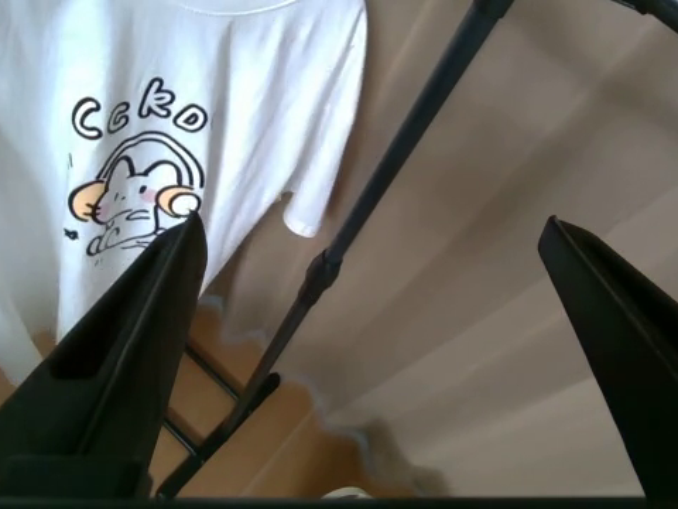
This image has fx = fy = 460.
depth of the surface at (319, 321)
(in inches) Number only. 38.0
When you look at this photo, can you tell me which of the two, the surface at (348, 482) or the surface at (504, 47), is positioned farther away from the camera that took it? surface at (348, 482)
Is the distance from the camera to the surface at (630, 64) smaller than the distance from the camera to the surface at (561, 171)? yep
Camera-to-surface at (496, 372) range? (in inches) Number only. 28.3
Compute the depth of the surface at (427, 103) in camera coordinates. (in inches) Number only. 10.1
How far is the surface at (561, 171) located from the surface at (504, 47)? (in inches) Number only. 5.4
